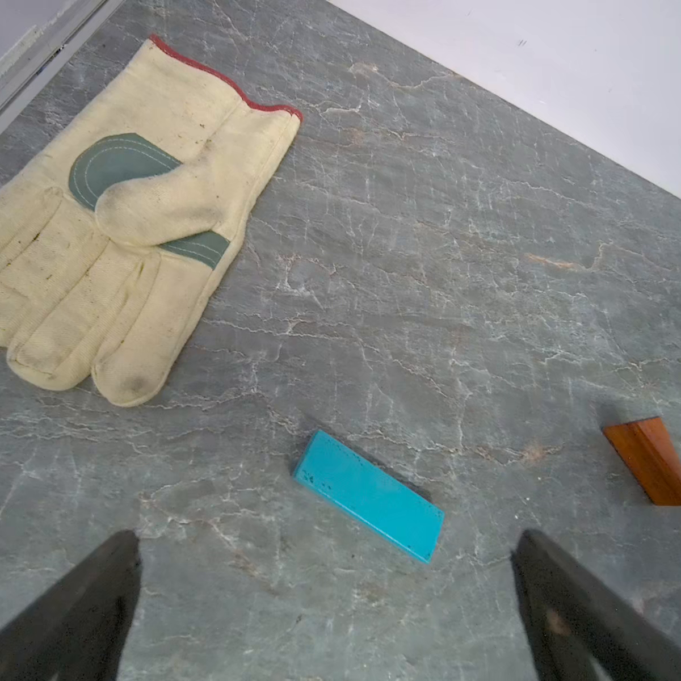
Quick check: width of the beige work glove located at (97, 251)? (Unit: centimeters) Approximately 13.3 centimeters.
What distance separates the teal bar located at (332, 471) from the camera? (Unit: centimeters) It's 22.1 centimeters away.
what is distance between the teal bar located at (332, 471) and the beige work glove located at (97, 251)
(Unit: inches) roughly 7.3 inches
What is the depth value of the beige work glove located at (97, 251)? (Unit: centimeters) It's 22.9 centimeters away.
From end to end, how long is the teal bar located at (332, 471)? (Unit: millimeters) Around 91 millimeters long.
